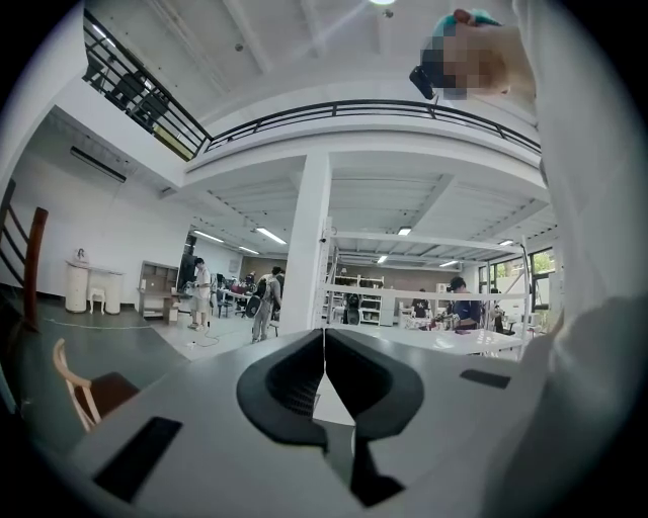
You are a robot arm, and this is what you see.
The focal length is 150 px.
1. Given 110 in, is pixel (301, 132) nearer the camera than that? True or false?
true
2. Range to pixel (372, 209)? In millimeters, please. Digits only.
2665
